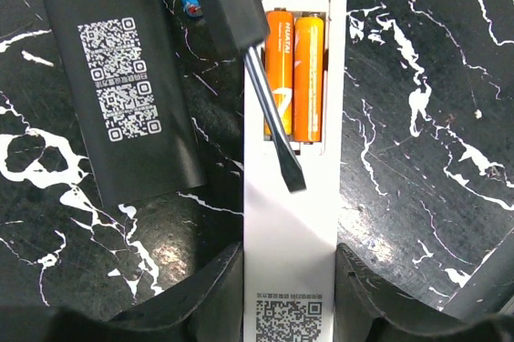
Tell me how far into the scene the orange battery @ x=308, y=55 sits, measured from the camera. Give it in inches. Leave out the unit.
4.8
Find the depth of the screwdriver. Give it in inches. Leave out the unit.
3.4
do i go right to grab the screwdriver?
No
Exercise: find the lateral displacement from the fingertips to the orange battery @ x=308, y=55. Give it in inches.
right 0.3
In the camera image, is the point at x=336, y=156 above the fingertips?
Yes
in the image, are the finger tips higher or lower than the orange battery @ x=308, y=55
Lower
